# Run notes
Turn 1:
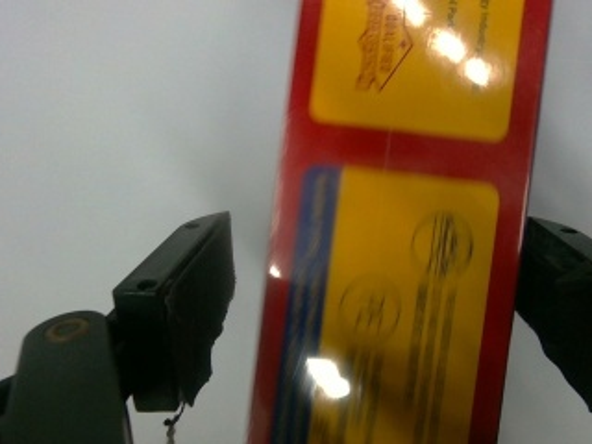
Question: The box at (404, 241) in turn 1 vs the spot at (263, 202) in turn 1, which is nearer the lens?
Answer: the box at (404, 241) in turn 1

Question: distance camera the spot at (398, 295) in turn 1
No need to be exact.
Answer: 72mm

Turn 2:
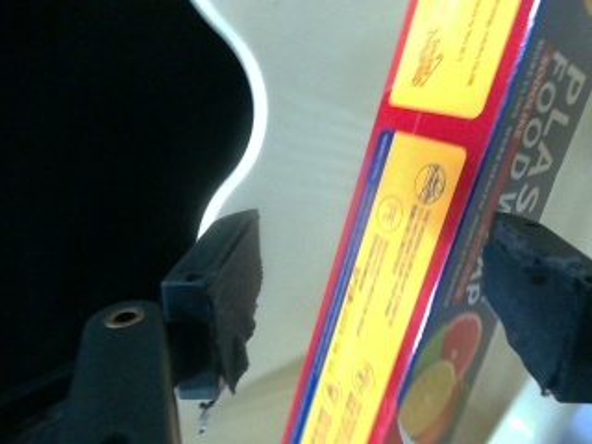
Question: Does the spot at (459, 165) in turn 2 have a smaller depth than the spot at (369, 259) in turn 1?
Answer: no

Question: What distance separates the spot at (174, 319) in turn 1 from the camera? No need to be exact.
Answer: 70mm

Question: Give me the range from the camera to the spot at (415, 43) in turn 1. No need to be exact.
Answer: 70mm

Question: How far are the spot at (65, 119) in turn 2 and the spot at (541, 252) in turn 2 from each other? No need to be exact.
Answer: 193mm

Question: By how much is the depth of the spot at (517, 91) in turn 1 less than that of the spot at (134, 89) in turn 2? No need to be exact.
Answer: 120mm

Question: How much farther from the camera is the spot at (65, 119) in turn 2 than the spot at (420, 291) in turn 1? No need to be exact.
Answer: 115mm

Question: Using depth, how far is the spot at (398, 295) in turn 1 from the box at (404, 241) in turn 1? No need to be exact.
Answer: 10mm

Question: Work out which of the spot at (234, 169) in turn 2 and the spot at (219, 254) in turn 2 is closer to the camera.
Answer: the spot at (219, 254) in turn 2

